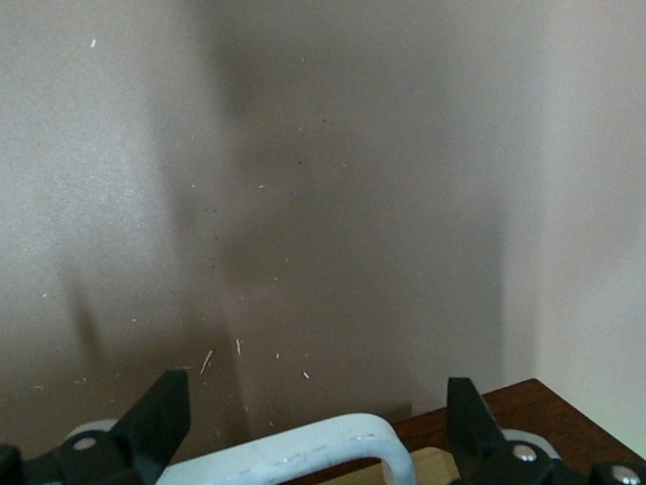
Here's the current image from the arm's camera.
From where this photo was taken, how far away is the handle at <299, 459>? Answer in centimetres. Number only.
12.9

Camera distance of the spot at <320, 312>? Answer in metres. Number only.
0.281

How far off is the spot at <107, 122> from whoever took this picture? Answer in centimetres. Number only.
22.3

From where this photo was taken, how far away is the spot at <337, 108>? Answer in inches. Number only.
9.8

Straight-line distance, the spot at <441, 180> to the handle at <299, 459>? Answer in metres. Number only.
0.196

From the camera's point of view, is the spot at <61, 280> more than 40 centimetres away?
No.

